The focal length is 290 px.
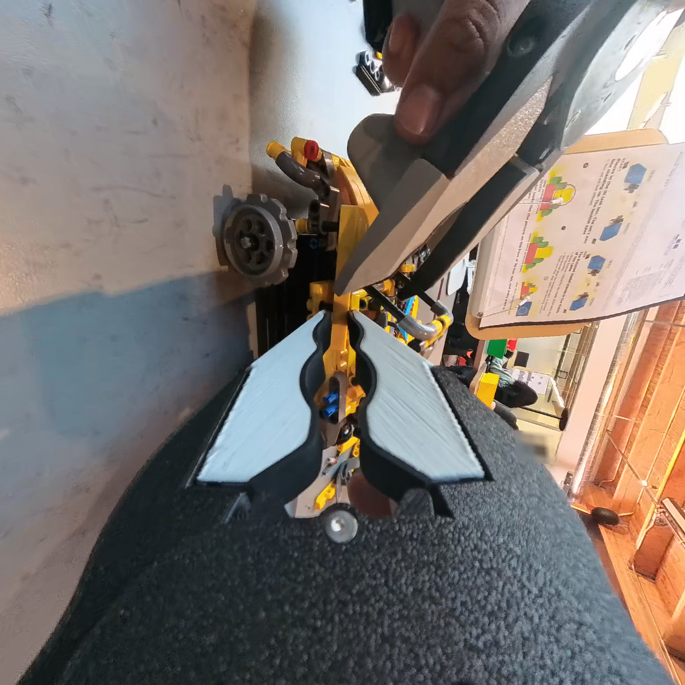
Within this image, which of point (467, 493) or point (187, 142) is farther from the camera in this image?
point (187, 142)

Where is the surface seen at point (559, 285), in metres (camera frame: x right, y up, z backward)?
(0.393, 0.104, -0.520)

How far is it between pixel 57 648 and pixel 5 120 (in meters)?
0.119

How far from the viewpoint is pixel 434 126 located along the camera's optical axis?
110mm

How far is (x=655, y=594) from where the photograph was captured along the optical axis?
4.093 metres

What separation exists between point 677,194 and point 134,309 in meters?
0.713

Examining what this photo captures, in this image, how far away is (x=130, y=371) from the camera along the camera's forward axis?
117 millimetres

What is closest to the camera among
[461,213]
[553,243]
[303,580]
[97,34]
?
[303,580]

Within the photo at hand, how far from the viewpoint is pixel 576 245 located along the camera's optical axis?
18.83 inches

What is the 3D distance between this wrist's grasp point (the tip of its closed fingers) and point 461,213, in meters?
0.094

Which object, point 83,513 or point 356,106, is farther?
point 356,106

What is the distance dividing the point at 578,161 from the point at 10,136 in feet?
1.886

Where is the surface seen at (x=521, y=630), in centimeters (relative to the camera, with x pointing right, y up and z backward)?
(2.5, -4.0, -4.0)

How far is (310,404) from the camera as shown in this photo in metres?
0.083

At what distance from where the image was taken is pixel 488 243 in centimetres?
46.9

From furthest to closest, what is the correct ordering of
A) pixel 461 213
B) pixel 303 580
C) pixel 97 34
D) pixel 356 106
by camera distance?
pixel 356 106 > pixel 461 213 > pixel 97 34 > pixel 303 580

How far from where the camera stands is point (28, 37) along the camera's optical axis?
77 millimetres

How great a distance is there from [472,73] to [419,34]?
0.036m

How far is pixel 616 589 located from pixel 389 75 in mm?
6634

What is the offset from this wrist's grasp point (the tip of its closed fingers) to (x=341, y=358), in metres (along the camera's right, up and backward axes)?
(0.000, -0.023, -0.005)

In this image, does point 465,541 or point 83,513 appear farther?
point 83,513

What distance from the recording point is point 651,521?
4212 millimetres

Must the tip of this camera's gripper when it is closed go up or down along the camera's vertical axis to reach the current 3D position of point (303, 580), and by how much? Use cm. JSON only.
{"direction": "down", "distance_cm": 5.1}

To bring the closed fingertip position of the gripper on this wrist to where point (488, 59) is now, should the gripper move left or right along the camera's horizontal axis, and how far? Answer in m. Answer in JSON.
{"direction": "right", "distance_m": 0.050}

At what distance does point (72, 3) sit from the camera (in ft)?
0.268

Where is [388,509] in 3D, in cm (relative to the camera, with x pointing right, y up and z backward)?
(2.9, -10.5, -18.0)

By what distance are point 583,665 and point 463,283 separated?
2.232 metres
